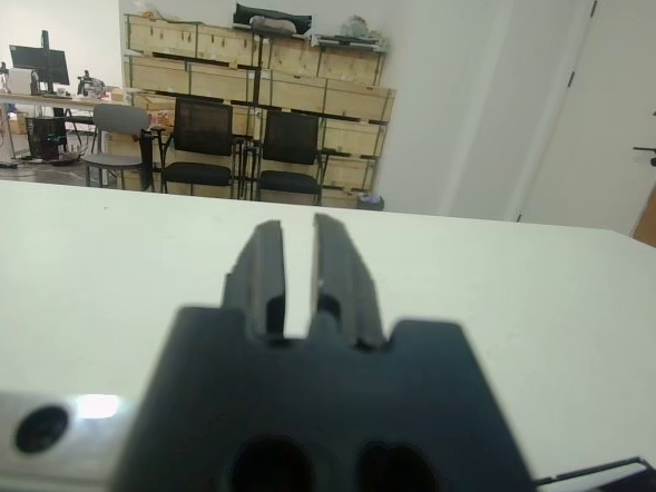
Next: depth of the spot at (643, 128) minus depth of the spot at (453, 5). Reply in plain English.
Just about -0.57 m.
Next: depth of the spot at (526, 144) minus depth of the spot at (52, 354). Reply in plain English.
Just about 2.40 m.
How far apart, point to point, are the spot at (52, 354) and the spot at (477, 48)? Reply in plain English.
Looks like 3.05 m.
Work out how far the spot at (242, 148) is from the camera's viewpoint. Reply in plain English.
The spot at (242, 148) sits about 2.47 m away.
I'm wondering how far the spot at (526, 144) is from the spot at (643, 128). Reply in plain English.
They're about 0.76 m apart.
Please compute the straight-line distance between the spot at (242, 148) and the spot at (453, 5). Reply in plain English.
1.85 m or so.
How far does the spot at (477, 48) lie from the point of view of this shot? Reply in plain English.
Maybe 2.53 m.
